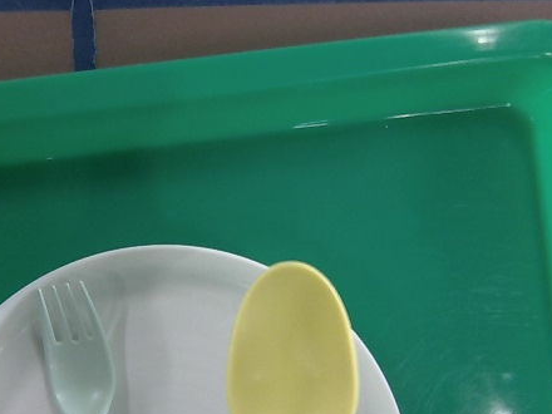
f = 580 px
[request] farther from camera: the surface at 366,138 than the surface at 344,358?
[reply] yes
